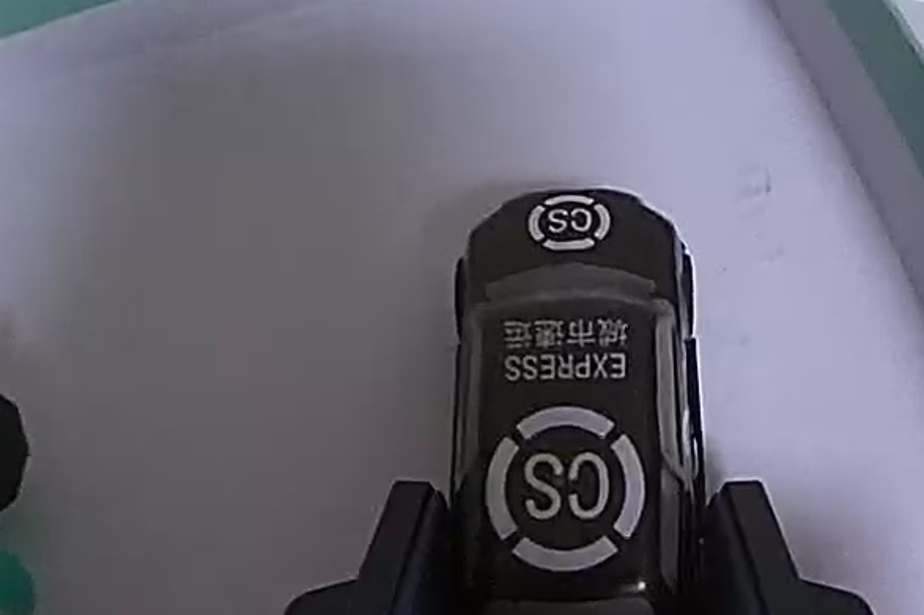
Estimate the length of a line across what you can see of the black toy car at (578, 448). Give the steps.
Physical size ≈ 3.0 cm
Edges: (454, 448), (701, 448)
Size in pixels = 701 − 454 = 247 px
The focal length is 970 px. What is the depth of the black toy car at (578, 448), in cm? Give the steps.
Depth = focal length × physical size ÷ size in pixels = 970 × 3.0 ÷ 247 = 11.8 cm
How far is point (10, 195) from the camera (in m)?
0.166
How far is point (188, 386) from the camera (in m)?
0.144
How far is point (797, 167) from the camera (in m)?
0.160
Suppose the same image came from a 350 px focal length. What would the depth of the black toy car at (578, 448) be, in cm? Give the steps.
Depth = focal length × physical size ÷ size in pixels = 350 × 3.0 ÷ 247 = 4.3 cm
